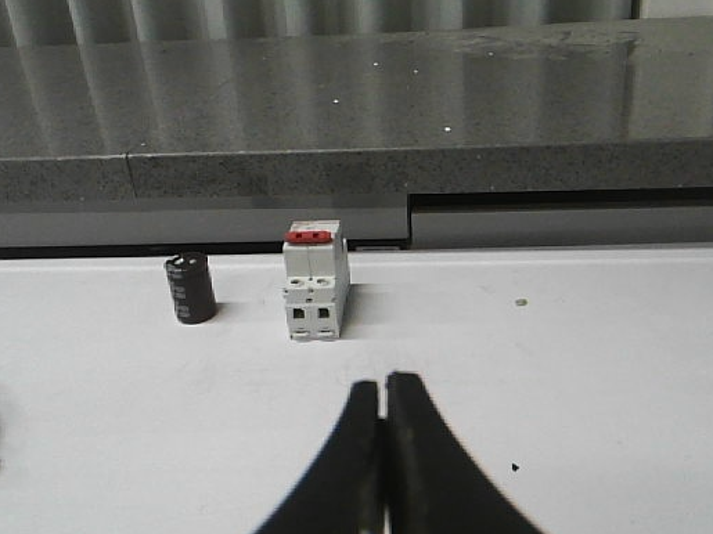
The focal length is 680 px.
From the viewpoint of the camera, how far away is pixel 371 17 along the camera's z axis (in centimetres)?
106.4

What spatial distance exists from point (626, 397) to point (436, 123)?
293 millimetres

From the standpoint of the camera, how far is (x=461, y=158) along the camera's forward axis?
21.01 inches

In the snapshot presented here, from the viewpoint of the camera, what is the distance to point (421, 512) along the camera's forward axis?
7.5 centimetres

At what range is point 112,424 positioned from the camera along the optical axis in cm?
41.5

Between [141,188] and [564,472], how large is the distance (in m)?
0.400

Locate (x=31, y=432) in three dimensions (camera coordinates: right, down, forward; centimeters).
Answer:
(-19.1, 9.7, 41.5)

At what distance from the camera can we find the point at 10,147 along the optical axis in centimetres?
60.4

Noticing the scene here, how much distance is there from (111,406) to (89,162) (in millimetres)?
230

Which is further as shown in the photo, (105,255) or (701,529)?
(105,255)

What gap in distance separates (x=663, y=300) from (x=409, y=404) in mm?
442

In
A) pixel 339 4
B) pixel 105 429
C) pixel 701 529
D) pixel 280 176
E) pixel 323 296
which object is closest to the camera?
pixel 701 529

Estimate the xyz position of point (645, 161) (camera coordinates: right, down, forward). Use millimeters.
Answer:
(223, -82, 518)

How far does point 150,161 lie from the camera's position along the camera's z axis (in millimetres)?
560

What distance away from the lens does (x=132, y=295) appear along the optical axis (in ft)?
1.815

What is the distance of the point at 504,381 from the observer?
0.421m

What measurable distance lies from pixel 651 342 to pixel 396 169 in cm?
22.8

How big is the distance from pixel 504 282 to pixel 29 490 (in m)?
0.343

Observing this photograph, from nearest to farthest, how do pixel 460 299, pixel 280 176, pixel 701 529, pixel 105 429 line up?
pixel 701 529, pixel 105 429, pixel 460 299, pixel 280 176

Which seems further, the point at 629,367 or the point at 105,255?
the point at 105,255

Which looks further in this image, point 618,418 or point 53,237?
point 53,237

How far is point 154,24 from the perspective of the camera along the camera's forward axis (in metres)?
1.114

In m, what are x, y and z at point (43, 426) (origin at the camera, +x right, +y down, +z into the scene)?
(-0.186, 0.095, 0.419)
